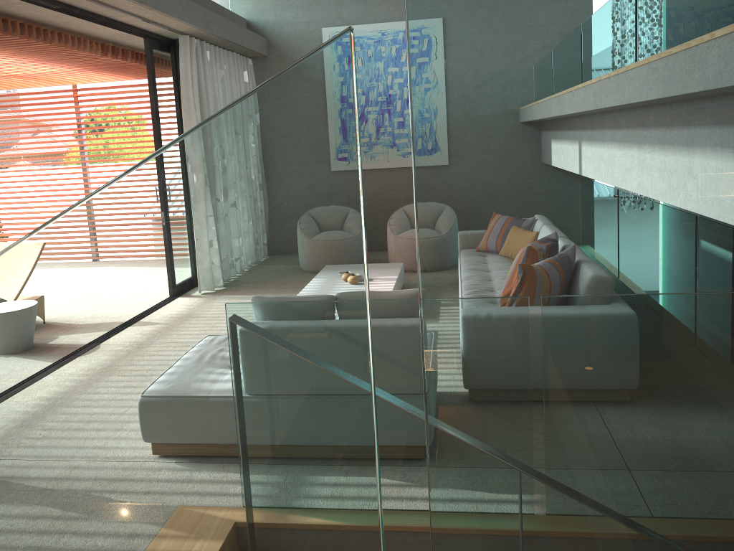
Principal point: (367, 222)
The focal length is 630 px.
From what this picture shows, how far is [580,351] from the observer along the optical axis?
1.74ft

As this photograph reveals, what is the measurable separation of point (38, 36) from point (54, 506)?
21.1 feet

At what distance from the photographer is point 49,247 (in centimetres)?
59

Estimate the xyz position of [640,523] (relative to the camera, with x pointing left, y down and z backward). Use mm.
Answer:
(-235, 259, -545)

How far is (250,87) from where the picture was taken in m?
9.20

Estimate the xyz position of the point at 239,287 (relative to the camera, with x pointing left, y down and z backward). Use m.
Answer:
(0.11, 0.06, -0.56)

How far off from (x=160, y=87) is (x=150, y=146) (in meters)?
2.76

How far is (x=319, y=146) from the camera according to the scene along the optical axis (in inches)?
21.2

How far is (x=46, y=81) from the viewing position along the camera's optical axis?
915 centimetres

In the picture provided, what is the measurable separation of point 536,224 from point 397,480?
8.52 ft

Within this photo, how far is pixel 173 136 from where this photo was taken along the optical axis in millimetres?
7494

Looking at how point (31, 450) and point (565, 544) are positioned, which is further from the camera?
point (31, 450)

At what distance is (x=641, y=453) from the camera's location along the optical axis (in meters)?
0.54

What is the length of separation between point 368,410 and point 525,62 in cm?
32

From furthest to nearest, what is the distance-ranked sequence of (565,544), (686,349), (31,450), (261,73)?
(261,73) > (31,450) > (565,544) > (686,349)

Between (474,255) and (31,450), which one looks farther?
(31,450)

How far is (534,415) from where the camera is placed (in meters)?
0.54

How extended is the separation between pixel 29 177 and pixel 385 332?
19397 mm

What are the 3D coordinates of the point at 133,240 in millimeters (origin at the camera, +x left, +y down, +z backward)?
(211, 17, -572)

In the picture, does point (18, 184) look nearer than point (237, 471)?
No

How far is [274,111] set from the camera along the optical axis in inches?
21.2

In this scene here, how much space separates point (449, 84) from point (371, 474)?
0.35m

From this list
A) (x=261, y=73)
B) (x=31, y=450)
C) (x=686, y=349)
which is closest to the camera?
(x=686, y=349)
